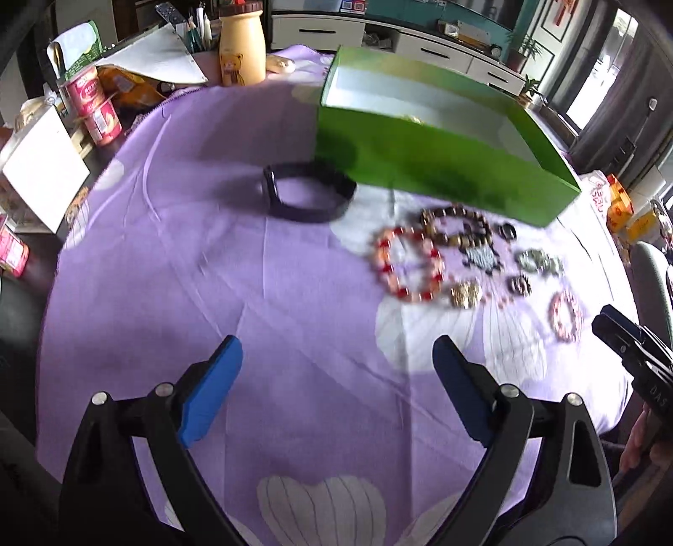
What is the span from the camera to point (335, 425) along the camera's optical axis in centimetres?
13.1

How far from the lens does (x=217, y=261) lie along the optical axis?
17.0 centimetres

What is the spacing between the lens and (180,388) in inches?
2.70

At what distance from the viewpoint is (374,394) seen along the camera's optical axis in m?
0.143

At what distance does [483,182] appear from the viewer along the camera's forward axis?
194mm

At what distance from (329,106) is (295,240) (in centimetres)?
9.9

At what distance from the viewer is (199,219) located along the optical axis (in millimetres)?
183

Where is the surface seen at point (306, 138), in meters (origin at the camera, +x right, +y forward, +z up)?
(-0.030, 0.242, 0.131)

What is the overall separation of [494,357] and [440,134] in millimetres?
172

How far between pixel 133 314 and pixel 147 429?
0.436ft

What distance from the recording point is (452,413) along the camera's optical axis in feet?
0.459

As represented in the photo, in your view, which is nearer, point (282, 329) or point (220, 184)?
point (282, 329)

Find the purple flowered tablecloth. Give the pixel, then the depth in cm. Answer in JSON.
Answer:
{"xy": [177, 269], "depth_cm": 16.2}

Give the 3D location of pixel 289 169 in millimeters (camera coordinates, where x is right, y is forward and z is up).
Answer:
(-38, 198, 79)

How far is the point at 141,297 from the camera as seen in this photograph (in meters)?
0.149

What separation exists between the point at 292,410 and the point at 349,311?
0.073m

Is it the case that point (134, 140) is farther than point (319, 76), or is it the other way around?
point (319, 76)

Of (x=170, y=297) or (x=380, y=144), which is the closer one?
(x=170, y=297)
